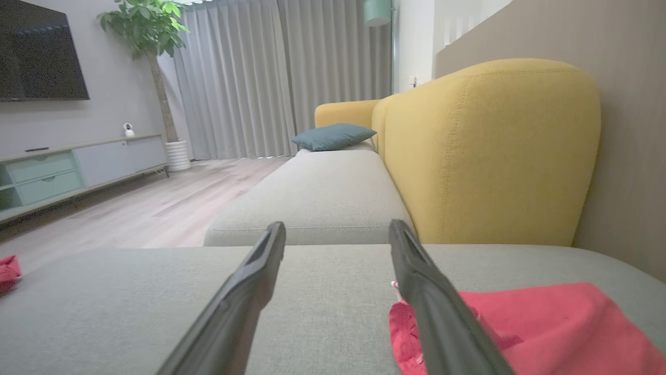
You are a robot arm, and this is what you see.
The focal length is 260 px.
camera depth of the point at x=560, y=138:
46.1 cm
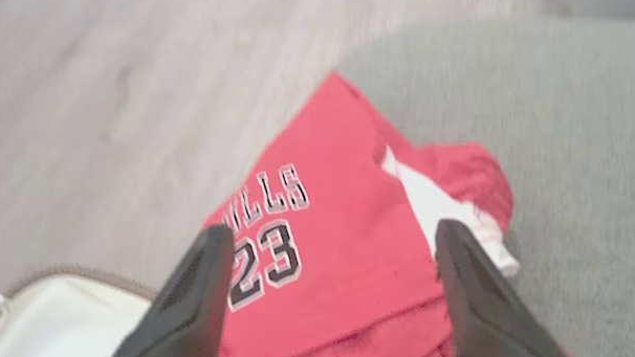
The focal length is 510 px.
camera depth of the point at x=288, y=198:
22.4 cm
